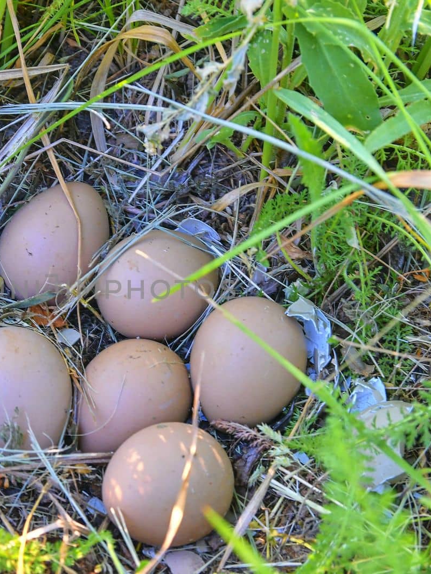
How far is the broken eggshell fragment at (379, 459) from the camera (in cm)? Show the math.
Endpoints: (384, 402), (392, 480)
Physical size: about 2.6 cm
Size in the image = sqrt((392 - 384)^2 + (480 - 402)^2) = 78 px
Focal length: about 1300 px
Distance from the camera = focal length * physical size / size in the image = 1300 * 2.6 / 78 = 43.3 cm
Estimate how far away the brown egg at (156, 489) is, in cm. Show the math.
Endpoints: (102, 484), (234, 484)
Physical size: about 4.3 cm
Size in the image = 234 - 102 = 132 px
Distance from the camera = focal length * physical size / size in the image = 1300 * 4.3 / 132 = 42.3 cm
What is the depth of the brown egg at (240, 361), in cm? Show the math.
Endpoints: (248, 296), (248, 426)
Physical size: about 4.4 cm
Size in the image = 426 - 296 = 130 px
Distance from the camera = focal length * physical size / size in the image = 1300 * 4.4 / 130 = 44.0 cm
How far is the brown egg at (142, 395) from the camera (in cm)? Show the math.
Endpoints: (79, 400), (192, 400)
Physical size: about 3.9 cm
Size in the image = 192 - 79 = 113 px
Distance from the camera = focal length * physical size / size in the image = 1300 * 3.9 / 113 = 44.9 cm
